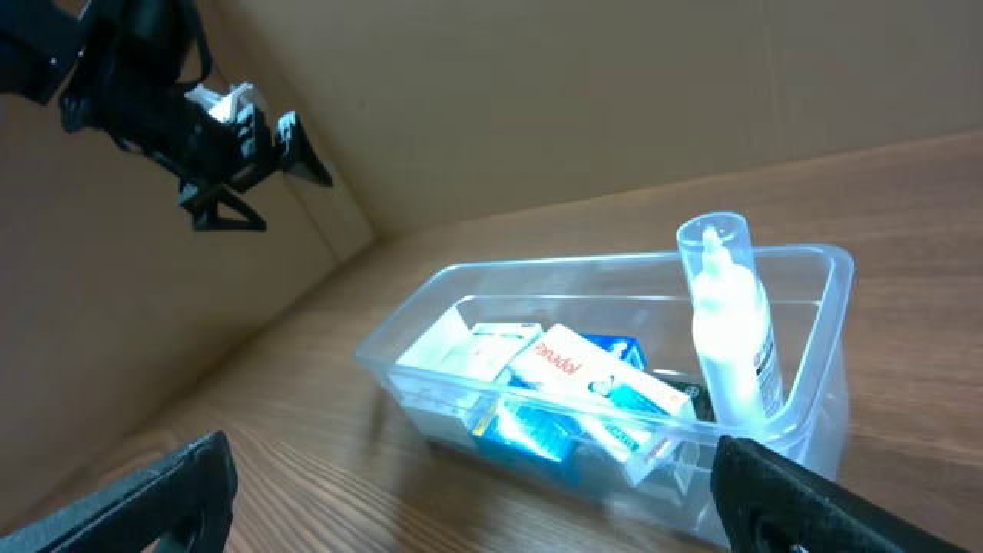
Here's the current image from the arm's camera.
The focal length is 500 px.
> I need to line up with the container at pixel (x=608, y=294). How far sideways?
(A) 8.7 cm to the left (B) 8.7 cm to the right
B
> How far across, left or right, is the bottle from the jaws?
(A) 11.0 cm to the right (B) 11.0 cm to the left
A
> Tell me the distance from the camera to the container.
(A) 78.3 cm (B) 36.4 cm
B
> In gripper-forward terms, how far away is the bottle from the tips?
(A) 21.5 cm (B) 12.6 cm
B
